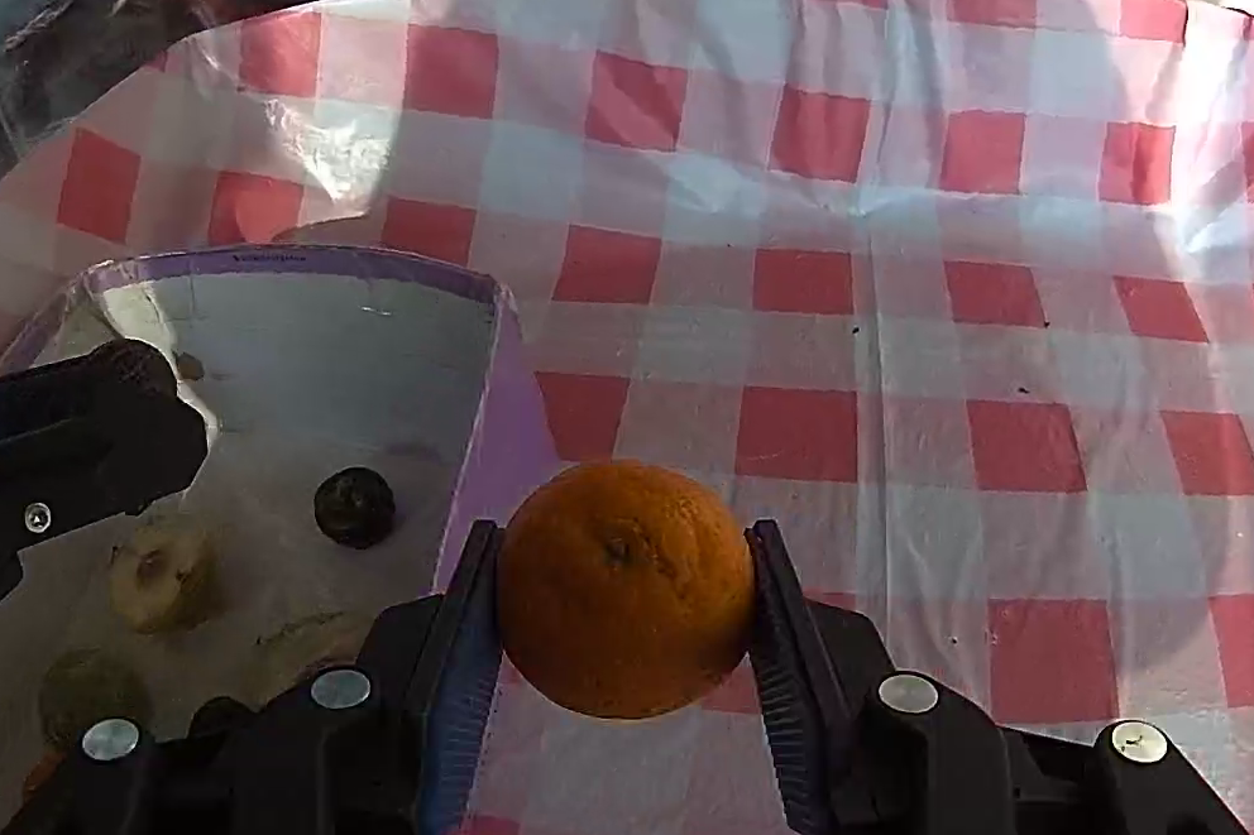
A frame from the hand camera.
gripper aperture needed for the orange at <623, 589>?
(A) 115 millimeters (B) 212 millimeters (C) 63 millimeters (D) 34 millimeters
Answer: D
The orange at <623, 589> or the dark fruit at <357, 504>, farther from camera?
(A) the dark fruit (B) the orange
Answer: A
